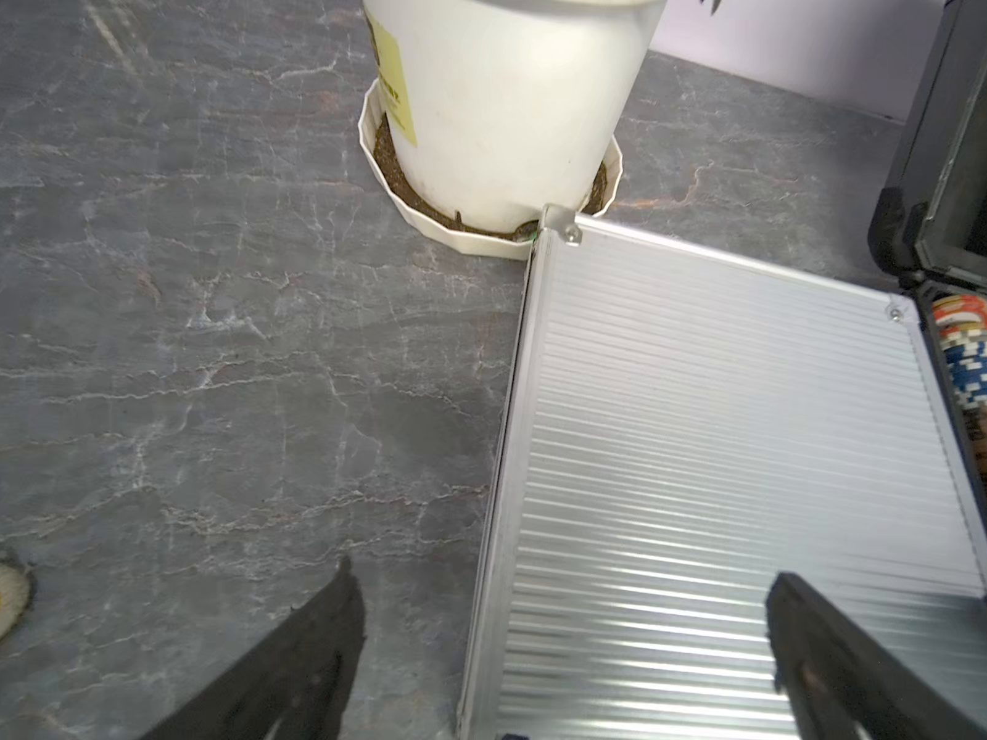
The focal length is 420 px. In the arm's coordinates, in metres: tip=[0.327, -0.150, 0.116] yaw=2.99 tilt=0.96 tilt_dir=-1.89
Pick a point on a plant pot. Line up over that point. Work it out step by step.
Plant pot: at (508, 78)
Going straight down, the gripper lands at: (525, 597)
Error right in the picture: about -0.020 m
Error up in the picture: about 0.178 m
Picture right, in the arm's axes = (cos(yaw), sin(yaw)) = (cos(2.99), sin(2.99)) = (-0.989, 0.151)
Picture up, in the arm's axes = (-sin(yaw), cos(yaw)) = (-0.151, -0.989)
Move = error right * picture right + error up * picture up = -0.020 * (-0.989, 0.151) + 0.178 * (-0.151, -0.989) = (-0.007, -0.179) m
Goal = tip + move = (0.327, -0.150) + (-0.007, -0.179) = (0.320, -0.329) m
Distance to move = sqrt((-0.007)^2 + (-0.179)^2) = 0.179 m
Lined up before moving (within 0.02 m)? 0.179 >= 0.02, so no
